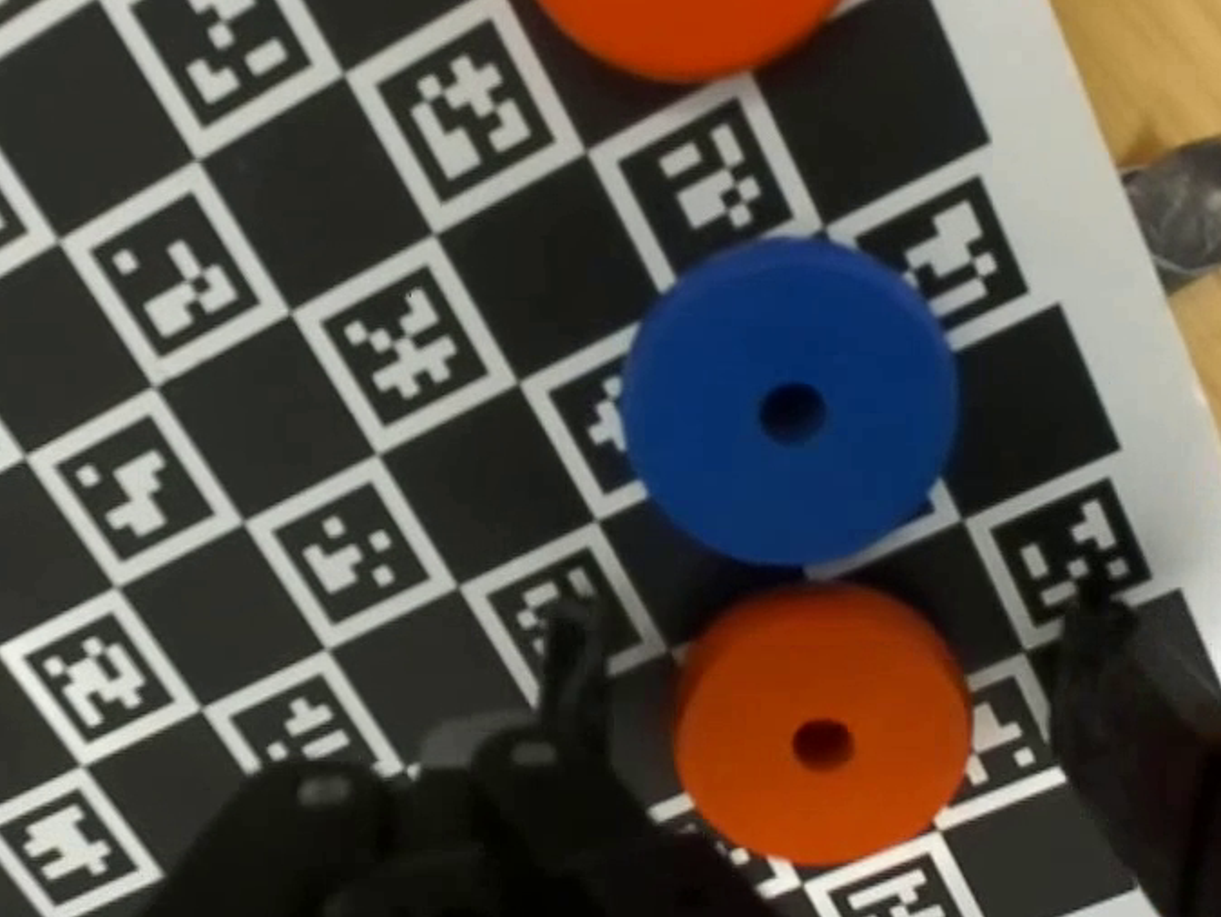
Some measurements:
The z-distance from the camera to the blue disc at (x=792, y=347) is 14.5 centimetres.
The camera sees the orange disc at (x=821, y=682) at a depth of 15.8 centimetres.
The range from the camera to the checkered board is 16.2 centimetres.
